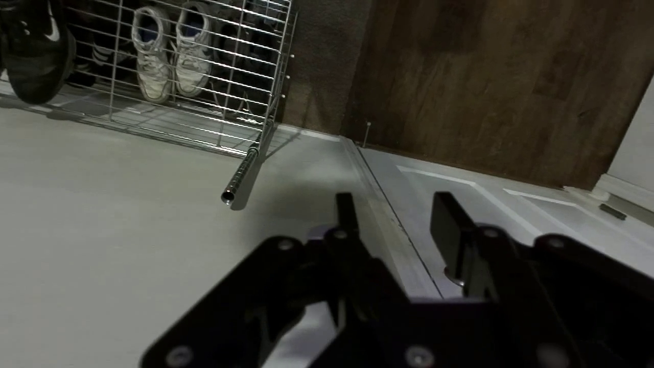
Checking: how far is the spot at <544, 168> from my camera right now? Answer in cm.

I'd estimate 168.4cm.

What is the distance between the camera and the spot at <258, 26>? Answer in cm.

It's 119.4cm away.

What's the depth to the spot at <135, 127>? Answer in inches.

The camera is 39.9in from the spot at <135, 127>.

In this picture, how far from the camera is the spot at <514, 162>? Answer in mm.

Around 1662mm.

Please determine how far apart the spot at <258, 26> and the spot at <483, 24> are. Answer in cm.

Just about 86.6cm.

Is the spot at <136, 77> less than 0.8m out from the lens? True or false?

False.

